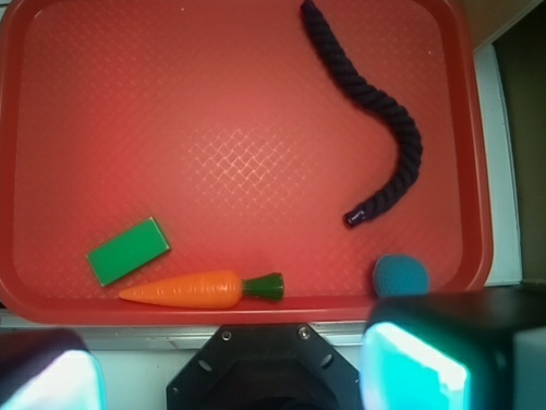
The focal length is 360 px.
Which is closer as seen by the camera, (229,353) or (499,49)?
(229,353)

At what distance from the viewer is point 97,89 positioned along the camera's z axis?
0.292 m

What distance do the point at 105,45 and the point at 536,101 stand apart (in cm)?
36.8

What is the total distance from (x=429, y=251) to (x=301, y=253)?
108 mm

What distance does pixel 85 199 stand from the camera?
28.0 centimetres

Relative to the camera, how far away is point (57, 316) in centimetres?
25.3

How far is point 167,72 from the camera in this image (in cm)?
30.2

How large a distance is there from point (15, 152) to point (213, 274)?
196 millimetres

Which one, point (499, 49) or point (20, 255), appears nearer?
point (20, 255)

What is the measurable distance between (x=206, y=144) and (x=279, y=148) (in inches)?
2.40

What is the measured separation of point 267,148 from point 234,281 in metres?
0.113

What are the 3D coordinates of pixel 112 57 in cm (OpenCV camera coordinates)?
(-13.6, -12.8, 29.7)

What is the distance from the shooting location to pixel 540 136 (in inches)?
11.94

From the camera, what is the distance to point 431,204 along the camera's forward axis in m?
0.313

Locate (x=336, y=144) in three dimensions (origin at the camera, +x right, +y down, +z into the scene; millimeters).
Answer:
(53, -51, 310)

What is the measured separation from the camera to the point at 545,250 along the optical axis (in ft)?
0.985

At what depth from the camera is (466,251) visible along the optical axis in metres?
0.306

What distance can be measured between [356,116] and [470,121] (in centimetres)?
9.4

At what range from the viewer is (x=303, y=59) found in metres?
0.317

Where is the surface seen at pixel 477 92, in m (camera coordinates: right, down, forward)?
(0.185, -0.102, 0.335)
